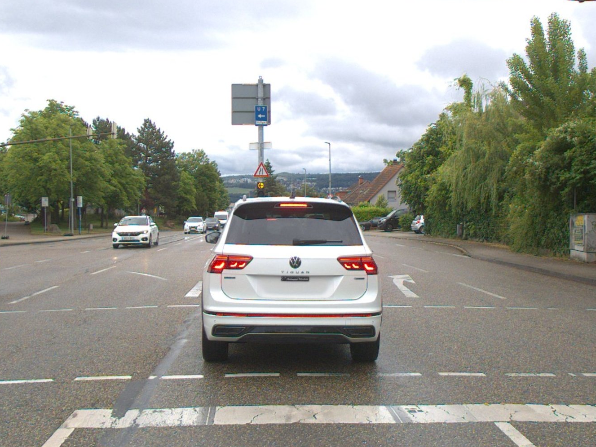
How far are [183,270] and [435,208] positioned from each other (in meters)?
31.1

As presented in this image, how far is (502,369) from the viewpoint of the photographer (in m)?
7.25

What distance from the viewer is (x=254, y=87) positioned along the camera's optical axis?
3688 cm

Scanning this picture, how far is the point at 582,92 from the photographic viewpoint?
2520 centimetres

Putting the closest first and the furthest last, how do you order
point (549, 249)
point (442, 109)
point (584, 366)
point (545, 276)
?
1. point (584, 366)
2. point (545, 276)
3. point (549, 249)
4. point (442, 109)

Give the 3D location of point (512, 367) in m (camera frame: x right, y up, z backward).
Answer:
(2.18, -1.39, -7.43)

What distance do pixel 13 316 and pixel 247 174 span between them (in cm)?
2583

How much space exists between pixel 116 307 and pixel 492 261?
15.5 meters

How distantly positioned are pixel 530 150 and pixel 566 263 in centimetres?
525

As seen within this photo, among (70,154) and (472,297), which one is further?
(70,154)

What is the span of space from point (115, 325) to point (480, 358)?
4997 millimetres

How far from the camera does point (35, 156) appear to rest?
58703 millimetres

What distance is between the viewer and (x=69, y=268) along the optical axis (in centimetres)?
2149

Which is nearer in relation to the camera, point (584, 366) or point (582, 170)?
point (584, 366)

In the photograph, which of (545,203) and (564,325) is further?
(545,203)

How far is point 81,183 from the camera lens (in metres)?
66.5

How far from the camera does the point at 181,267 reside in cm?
2042

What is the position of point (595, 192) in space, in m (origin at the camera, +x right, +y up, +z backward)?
(9.39, 0.94, -23.03)

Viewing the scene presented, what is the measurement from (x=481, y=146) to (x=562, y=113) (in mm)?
10961

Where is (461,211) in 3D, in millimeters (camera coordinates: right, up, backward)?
(9308, 668, -41284)

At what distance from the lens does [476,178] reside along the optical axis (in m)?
34.4

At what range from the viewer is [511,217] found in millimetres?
30108

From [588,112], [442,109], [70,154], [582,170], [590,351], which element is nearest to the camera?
[590,351]
